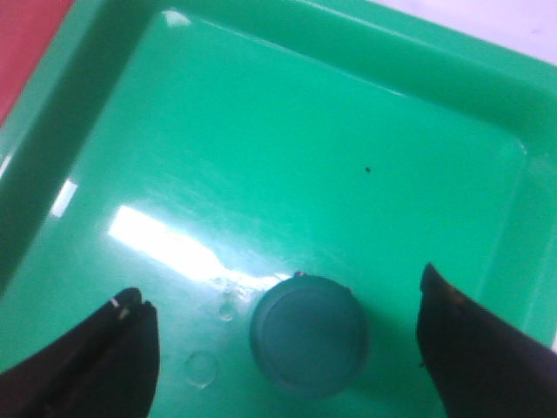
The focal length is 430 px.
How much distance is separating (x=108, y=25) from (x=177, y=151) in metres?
0.075

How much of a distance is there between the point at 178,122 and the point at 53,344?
0.173m

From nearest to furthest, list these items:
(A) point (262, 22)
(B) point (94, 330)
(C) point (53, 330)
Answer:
1. (B) point (94, 330)
2. (C) point (53, 330)
3. (A) point (262, 22)

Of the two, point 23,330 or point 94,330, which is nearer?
point 94,330

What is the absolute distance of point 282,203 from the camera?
0.232m

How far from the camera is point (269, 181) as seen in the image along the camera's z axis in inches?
9.24

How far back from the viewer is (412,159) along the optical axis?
23.5cm

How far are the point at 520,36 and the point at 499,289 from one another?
150 mm

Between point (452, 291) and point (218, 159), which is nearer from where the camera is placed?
point (452, 291)

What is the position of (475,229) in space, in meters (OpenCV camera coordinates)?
(0.104, 0.016, 0.226)

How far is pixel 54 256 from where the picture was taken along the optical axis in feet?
0.741

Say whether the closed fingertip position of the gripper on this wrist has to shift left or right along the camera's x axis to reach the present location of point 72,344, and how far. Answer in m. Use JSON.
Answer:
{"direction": "left", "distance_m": 0.043}

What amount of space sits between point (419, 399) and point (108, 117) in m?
0.219

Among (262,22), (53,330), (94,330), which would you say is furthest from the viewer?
(262,22)

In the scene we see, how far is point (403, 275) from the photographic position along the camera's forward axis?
22.2 centimetres

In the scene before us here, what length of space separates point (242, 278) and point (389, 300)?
0.076 m

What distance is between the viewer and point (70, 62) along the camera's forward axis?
8.63 inches

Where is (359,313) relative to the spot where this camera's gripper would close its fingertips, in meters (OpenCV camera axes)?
(0.025, 0.006, 0.026)

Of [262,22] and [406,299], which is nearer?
[406,299]

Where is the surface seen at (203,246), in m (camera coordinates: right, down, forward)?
(-0.038, 0.025, 0.227)

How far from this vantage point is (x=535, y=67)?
21.3 centimetres

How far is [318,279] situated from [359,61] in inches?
5.55

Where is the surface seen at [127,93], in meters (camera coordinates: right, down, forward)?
(-0.085, -0.060, 0.246)

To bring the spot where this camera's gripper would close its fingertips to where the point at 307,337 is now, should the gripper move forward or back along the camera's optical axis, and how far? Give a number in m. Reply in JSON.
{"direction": "forward", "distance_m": 0.024}

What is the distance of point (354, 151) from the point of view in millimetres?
237

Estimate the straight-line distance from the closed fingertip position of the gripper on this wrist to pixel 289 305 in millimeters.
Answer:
27

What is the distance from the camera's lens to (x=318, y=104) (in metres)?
0.244
